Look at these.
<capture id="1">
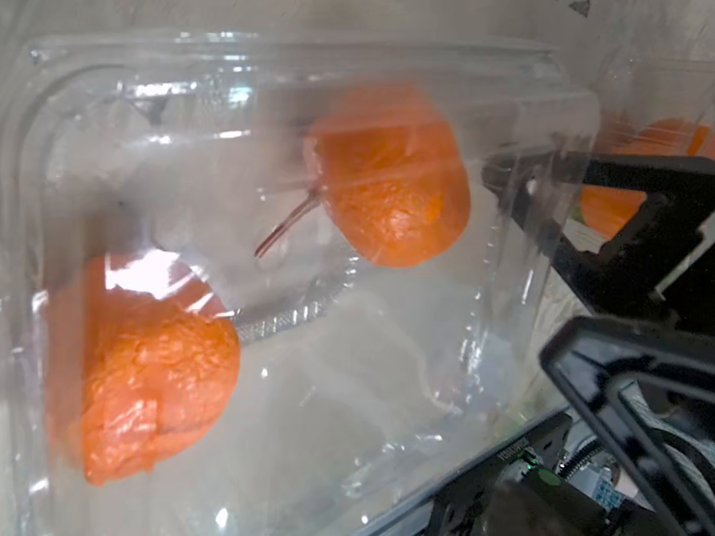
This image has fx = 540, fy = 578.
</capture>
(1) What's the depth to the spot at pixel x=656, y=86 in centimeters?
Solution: 42.3 cm
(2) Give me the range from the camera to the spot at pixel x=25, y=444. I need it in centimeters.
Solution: 15.2 cm
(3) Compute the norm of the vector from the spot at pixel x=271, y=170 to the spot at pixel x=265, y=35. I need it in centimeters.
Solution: 4.1 cm
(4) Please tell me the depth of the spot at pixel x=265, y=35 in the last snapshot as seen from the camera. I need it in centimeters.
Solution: 16.2 cm
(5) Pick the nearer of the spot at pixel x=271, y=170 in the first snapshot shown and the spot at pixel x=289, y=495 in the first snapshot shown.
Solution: the spot at pixel x=271, y=170 in the first snapshot shown
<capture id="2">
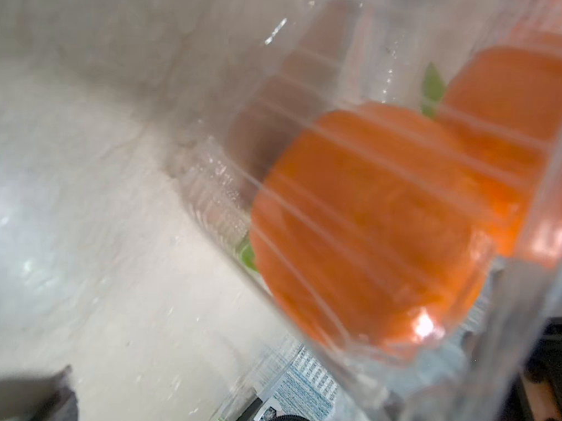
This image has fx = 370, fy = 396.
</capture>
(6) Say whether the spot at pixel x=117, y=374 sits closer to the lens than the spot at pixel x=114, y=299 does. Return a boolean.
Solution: false
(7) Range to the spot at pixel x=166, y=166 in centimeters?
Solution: 7.4 cm
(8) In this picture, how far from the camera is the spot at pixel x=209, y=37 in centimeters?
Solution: 6.3 cm
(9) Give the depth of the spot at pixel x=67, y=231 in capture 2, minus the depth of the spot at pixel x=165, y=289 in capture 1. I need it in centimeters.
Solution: -9.7 cm
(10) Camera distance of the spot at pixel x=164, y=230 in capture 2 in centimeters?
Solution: 8.7 cm
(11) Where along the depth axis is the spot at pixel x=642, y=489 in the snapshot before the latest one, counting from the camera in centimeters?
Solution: 15.5 cm
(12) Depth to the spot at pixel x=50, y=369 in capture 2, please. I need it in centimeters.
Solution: 7.9 cm
